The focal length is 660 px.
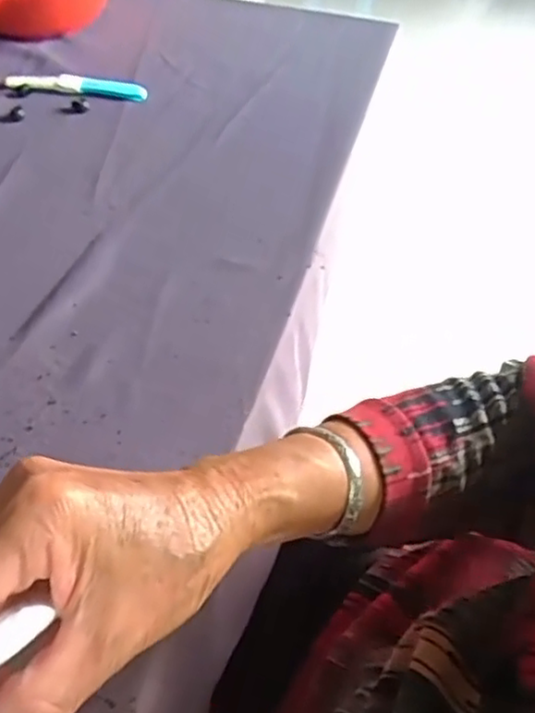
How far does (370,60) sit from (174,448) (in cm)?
73.8

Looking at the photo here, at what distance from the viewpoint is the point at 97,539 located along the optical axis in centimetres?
22.2

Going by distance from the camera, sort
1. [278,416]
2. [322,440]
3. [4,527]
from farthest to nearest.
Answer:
1. [278,416]
2. [322,440]
3. [4,527]

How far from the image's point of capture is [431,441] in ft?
1.093

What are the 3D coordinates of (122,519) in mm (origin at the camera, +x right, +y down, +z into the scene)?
(-50, 56, 229)

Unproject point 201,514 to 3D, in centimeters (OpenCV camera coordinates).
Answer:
(-2.5, 5.9, 25.0)

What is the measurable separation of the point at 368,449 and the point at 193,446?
6.07 inches

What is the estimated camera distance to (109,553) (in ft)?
0.736

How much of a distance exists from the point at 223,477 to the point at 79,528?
0.071 meters

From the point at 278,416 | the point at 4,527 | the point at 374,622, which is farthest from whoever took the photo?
the point at 278,416

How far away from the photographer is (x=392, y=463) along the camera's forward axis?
12.57 inches

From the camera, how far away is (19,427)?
0.425 metres

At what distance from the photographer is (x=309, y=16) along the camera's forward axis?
881 mm

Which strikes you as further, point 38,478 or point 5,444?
point 5,444

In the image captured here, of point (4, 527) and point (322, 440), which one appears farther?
point (322, 440)

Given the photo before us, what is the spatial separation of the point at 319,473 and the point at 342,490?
0.016 m

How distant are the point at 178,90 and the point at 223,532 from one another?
0.637m

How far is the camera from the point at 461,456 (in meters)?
0.338

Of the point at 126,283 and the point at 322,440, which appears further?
the point at 126,283

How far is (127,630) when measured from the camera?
0.736 ft

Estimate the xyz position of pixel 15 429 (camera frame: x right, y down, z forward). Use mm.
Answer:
(-162, 47, 423)

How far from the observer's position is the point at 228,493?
26.5 cm

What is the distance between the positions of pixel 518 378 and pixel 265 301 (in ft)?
0.730
